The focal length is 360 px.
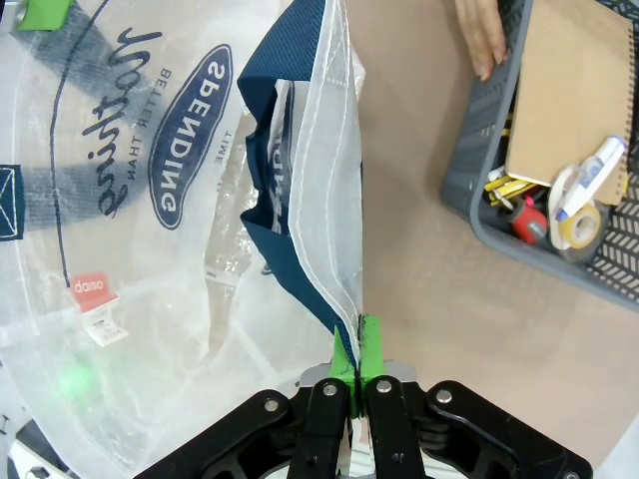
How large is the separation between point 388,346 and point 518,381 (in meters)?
0.20

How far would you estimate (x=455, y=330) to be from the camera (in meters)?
0.39

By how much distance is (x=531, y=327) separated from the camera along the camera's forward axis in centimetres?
39.0

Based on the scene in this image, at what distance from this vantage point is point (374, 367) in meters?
0.13

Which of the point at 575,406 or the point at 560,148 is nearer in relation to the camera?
the point at 560,148

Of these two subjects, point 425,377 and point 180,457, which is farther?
point 425,377

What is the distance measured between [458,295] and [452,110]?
0.20 meters

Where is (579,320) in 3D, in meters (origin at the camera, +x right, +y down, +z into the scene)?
(0.345, 0.099, 0.388)

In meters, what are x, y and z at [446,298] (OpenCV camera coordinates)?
(0.140, 0.058, 0.382)

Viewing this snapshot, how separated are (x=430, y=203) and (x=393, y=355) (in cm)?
17.7

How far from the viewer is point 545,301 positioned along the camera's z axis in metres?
0.38

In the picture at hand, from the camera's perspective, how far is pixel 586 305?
383 millimetres

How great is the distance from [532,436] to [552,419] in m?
0.51

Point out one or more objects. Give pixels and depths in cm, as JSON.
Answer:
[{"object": "brown notebook", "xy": [572, 91], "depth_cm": 27.8}]

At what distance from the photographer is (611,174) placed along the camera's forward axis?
0.28m

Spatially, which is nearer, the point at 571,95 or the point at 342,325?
the point at 342,325

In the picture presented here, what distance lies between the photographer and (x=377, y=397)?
103mm

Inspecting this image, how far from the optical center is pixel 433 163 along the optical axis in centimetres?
35.0
